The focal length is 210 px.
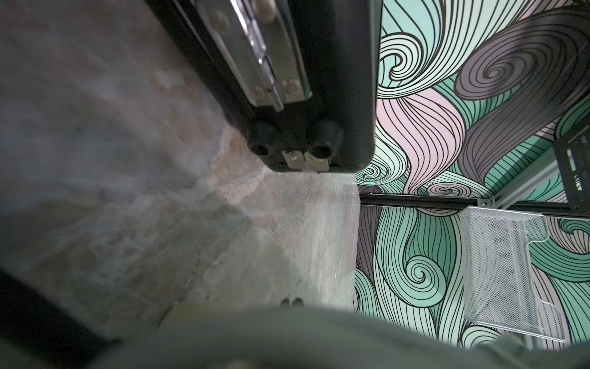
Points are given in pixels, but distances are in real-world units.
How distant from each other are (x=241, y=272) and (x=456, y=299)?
73.5 centimetres

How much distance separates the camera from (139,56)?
0.064 m

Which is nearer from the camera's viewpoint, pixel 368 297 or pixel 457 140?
pixel 457 140

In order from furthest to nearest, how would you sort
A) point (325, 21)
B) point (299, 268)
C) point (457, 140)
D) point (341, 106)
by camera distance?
point (457, 140) → point (299, 268) → point (341, 106) → point (325, 21)

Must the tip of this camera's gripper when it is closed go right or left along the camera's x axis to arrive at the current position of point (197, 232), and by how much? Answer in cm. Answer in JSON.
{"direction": "left", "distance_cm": 3.9}

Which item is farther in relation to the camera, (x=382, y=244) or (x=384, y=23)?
(x=382, y=244)

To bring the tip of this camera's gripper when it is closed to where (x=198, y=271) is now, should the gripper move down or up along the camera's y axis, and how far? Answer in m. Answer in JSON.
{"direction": "up", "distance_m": 0.018}

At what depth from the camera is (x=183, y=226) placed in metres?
0.081

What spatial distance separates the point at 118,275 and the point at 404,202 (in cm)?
79.0

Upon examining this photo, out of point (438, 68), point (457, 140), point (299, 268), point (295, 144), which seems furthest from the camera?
point (457, 140)

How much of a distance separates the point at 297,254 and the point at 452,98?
39.6 cm

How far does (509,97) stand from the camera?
0.353 m

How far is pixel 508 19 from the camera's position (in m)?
0.263

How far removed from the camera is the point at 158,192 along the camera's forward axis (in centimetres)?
7.1

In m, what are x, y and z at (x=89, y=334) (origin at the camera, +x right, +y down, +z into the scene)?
(-0.053, 0.036, 0.055)

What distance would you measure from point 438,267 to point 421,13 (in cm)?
63.5

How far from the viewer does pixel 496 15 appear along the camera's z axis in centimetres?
26.1

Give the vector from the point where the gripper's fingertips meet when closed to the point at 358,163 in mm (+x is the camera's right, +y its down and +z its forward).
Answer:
(33, -62, 8)

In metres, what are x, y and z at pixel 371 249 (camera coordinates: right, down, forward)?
(0.276, 0.196, 0.708)

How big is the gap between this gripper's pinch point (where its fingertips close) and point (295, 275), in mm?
95

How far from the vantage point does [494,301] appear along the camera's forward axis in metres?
0.533

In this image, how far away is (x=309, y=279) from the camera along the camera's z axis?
0.224 meters

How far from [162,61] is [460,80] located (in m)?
0.439

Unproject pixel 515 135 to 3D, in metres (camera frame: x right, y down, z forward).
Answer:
(0.455, -0.101, 0.419)

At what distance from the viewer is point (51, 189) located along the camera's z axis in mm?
48

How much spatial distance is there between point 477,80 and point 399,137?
16.1cm

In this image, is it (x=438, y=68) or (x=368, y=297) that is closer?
(x=438, y=68)
